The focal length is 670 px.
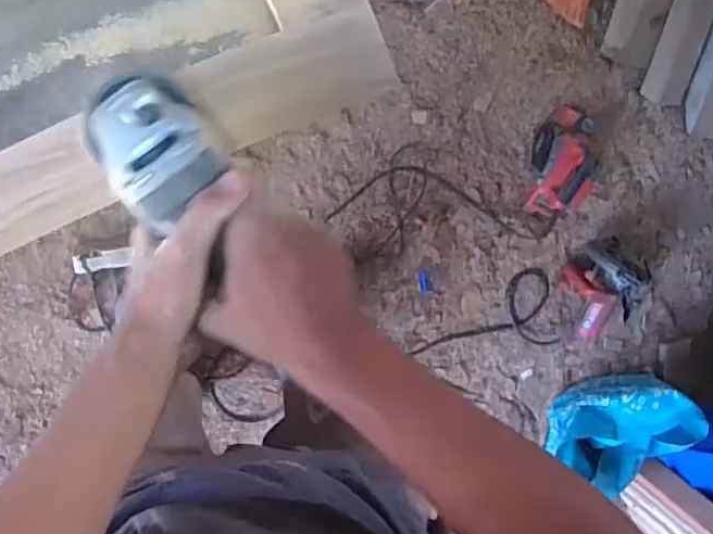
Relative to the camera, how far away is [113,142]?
1.344 ft

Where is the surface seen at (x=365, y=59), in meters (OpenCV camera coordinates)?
(0.012, -0.171, 0.533)

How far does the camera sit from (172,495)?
0.468 meters

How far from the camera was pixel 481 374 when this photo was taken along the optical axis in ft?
5.067

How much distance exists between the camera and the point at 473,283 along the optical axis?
4.967ft

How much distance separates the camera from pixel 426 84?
138.0 centimetres

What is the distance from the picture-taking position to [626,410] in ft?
4.698

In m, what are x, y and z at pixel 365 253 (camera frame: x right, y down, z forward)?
(0.020, -0.029, 1.423)

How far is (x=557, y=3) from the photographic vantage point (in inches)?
53.94

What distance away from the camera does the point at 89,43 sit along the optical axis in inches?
19.08

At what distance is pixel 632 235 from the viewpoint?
5.373 feet
